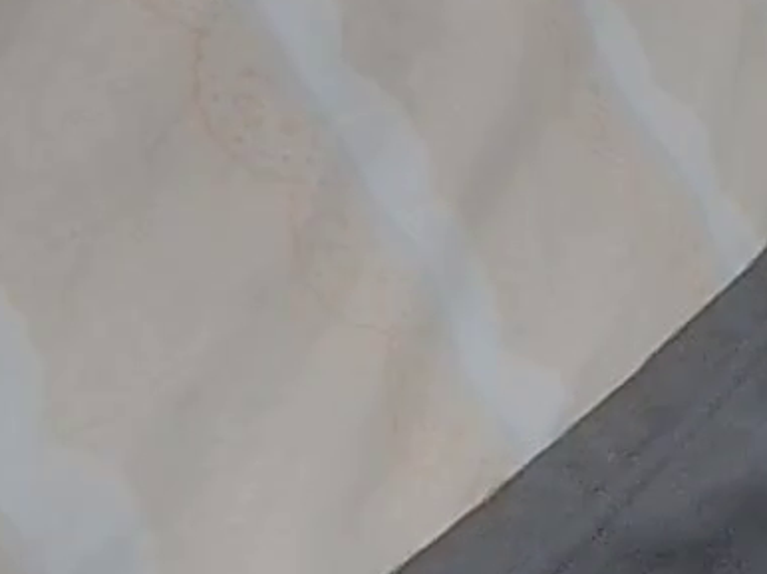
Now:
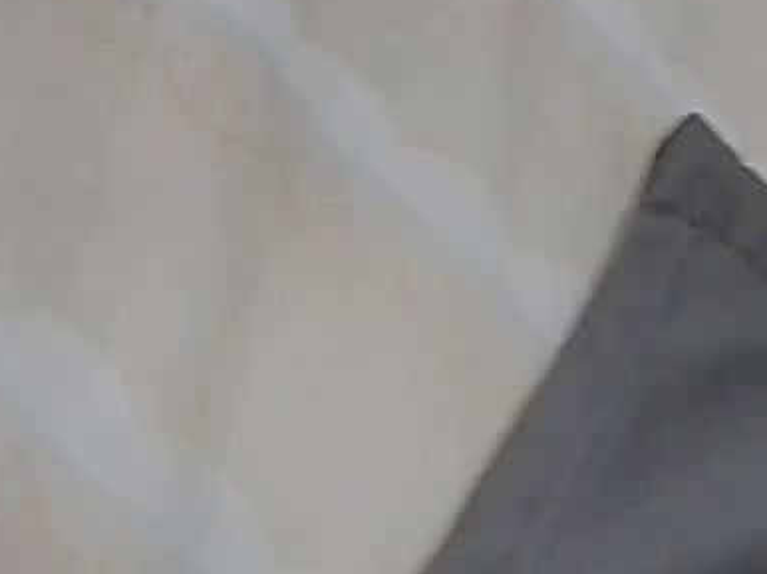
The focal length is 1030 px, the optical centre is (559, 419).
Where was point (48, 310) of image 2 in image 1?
[382, 83]
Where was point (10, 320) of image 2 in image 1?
[353, 77]
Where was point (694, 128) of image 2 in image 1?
out of view
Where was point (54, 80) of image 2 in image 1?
out of view
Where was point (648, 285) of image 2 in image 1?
out of view
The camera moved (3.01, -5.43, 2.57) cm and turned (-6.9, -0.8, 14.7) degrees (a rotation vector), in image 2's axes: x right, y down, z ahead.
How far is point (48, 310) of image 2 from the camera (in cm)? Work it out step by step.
In image 1: (382, 83)
Lens distortion: too large to triangulate
Depth by eye ≈ 14.3 cm
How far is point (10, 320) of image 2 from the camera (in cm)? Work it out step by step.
In image 1: (353, 77)
Lens distortion: too large to triangulate
Depth by eye ≈ 13.9 cm
